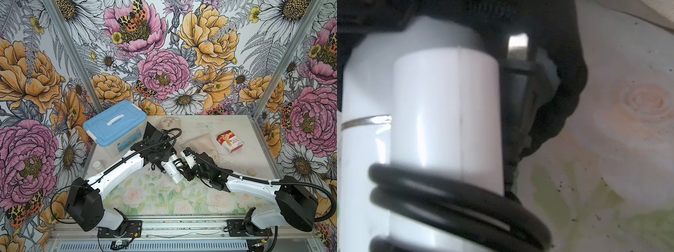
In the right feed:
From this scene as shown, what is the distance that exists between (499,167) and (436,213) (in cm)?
2.1

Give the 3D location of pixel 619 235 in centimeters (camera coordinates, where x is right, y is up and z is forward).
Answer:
(7.0, -6.5, 21.1)

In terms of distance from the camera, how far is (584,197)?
0.733 ft

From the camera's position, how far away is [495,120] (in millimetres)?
84

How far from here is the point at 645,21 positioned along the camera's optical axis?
0.291m

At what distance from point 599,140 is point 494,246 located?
18.3 cm

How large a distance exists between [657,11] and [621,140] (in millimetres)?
99

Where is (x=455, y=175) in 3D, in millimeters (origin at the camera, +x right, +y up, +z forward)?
(-13, -11, 73)

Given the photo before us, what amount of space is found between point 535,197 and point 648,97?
11.5 cm

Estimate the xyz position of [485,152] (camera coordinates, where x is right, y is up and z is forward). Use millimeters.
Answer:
(-6, -6, 78)

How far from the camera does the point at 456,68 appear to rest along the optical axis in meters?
0.079

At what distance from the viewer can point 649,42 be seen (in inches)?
11.03

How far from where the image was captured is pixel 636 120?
24.7cm

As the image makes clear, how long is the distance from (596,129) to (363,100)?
0.596ft

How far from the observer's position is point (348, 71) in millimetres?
118

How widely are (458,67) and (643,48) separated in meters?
0.240

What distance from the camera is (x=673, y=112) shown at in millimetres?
247

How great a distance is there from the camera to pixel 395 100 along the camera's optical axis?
8.0 cm
